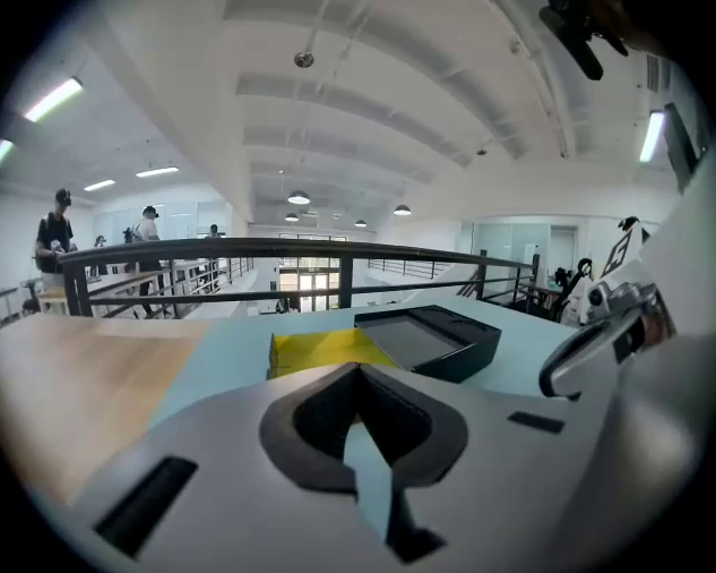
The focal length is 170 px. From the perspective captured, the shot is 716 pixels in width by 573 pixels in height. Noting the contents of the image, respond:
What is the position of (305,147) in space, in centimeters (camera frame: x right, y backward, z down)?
(-127.3, -339.6, -340.8)

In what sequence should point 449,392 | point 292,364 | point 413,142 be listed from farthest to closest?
point 413,142 → point 292,364 → point 449,392

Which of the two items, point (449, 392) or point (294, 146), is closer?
point (449, 392)

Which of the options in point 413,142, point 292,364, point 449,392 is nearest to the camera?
point 449,392

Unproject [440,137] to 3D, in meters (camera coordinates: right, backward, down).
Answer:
(1.885, -2.903, -3.372)

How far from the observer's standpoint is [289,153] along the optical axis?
347.8 cm

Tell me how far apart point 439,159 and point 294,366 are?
5.54 meters

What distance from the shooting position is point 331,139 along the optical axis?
10.627 feet

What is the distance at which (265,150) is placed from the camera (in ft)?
10.55

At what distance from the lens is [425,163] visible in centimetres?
402.3

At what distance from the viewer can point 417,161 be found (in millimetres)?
3955

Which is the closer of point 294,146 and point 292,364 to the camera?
point 292,364

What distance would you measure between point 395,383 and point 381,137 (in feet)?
15.40

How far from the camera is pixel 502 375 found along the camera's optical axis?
29.8 centimetres

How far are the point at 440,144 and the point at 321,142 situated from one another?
111.98 inches

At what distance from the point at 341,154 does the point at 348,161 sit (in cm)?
35.1

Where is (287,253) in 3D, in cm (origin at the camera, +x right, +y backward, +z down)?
(-26.6, -61.3, -12.7)

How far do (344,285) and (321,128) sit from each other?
4074 mm

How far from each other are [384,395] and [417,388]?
0.02m

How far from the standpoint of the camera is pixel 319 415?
0.07 m

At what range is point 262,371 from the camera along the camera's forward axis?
31.2cm

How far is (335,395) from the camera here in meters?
0.08
